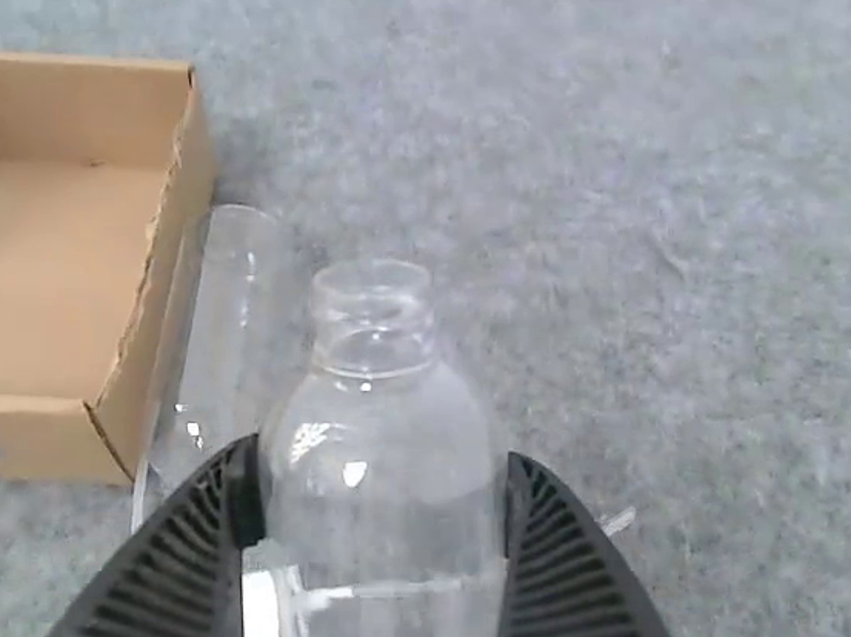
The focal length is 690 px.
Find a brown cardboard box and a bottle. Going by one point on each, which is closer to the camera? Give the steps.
Brown cardboard box: pixel (31, 379), depth ≈ 25.5 cm
Bottle: pixel (359, 494), depth ≈ 12.7 cm
Depths: 12.7 < 25.5
Answer: bottle
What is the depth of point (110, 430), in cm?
19.9
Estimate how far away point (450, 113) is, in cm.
35.8
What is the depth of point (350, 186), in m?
0.324
